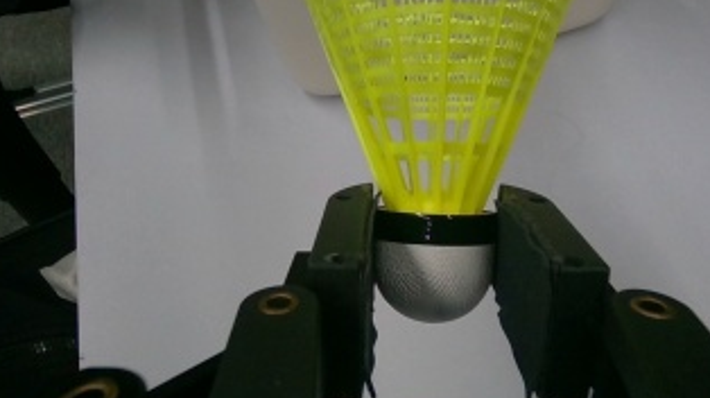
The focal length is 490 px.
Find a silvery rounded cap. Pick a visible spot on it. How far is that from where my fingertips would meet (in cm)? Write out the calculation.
Where the fingertips would meet: pixel (424, 216), depth ≈ 11.2 cm
Silvery rounded cap: pixel (435, 249), depth ≈ 8.9 cm
Forward = object depth − fingertip depth = 8.9 − 11.2 = -2.3 cm
Right of the fingertips ≈ 0.0 cm
Down from the fingertips ≈ 0.5 cm
Straight-line distance = √(forward² + right² + down²) = √((-2.3)² + 0.0² + 0.5²) = 2.4 cm
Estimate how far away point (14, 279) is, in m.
0.404
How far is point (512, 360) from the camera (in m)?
0.257
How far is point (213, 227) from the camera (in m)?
0.309
